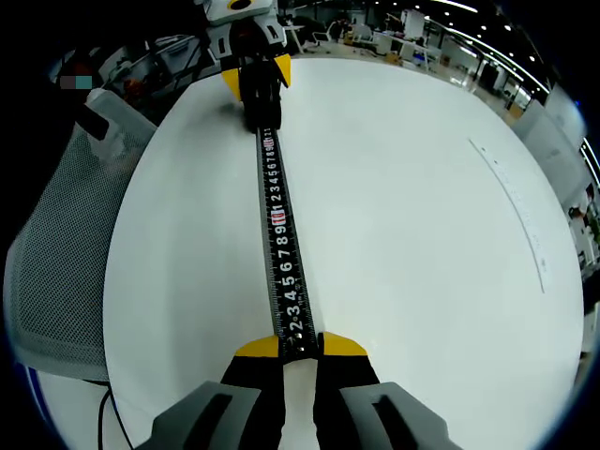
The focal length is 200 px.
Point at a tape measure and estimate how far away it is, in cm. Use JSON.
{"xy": [288, 295], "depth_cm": 12.0}
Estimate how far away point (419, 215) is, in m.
0.158
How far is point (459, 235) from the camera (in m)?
0.149
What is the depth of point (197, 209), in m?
0.167
